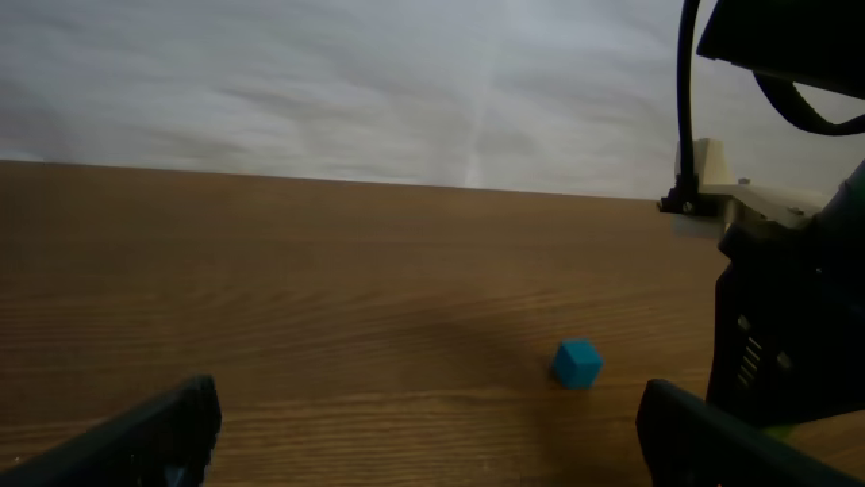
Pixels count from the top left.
how far ahead along the gripper direction is the blue cube
Answer:
around 20.1 centimeters
Does the blue cube lie on the left-hand or right-hand side of the gripper?
Answer:
right
